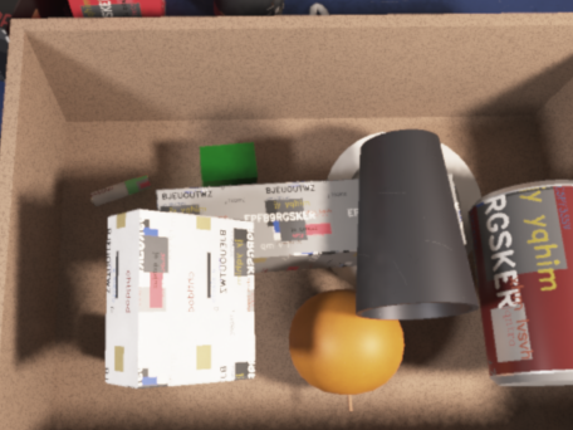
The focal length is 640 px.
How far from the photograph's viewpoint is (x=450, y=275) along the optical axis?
13.29 inches

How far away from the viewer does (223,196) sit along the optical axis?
0.37m

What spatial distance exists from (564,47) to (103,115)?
0.32 m

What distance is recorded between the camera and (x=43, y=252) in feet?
1.31

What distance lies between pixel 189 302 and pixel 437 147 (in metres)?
0.17

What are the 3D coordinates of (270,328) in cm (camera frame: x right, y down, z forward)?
(-1.1, 8.0, 44.5)

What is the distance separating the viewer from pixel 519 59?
1.453 feet

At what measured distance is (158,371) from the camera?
0.29 meters

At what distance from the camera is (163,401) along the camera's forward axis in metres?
0.42

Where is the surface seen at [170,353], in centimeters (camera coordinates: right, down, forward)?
(-5.5, 6.6, 29.7)

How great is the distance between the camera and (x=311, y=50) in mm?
413

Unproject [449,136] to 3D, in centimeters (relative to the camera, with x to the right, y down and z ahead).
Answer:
(12.4, -6.0, 51.0)

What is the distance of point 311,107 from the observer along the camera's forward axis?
1.589ft

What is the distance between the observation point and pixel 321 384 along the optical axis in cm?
39.0
